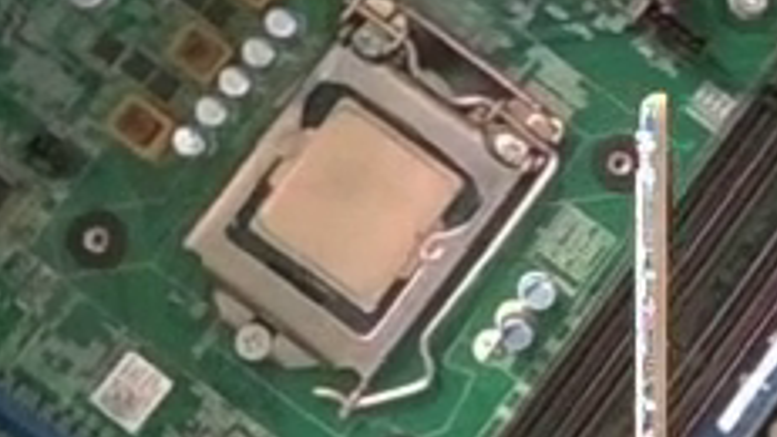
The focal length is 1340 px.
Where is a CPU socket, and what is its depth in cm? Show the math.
Pixel: (401, 163)
Opposite edges: (276, 335), (473, 58)
Apparent size = sqrt((473 - 276)^2 + (335 - 58)^2) = 340 px
True size ≈ 6.8 cm
Distance from the camera = focal length * true size / apparent size = 1340 * 6.8 / 340 = 26.8 cm
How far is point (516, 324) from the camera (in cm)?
26.3
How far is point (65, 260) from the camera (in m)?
0.267
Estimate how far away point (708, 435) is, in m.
0.249
